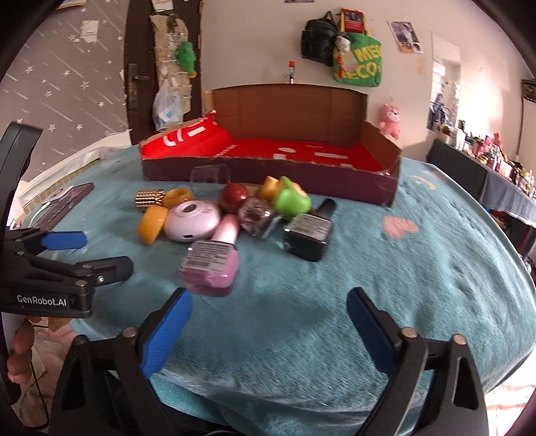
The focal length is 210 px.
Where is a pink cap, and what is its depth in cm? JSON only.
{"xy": [227, 229], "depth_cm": 16.7}
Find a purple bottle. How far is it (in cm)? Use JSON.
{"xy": [209, 268], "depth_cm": 12.5}
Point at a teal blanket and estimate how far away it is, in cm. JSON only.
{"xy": [274, 358], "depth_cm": 9.6}
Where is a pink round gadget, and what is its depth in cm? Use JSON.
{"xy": [194, 220], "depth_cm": 16.7}
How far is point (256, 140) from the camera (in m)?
0.460
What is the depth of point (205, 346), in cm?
10.1
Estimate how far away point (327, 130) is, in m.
0.409
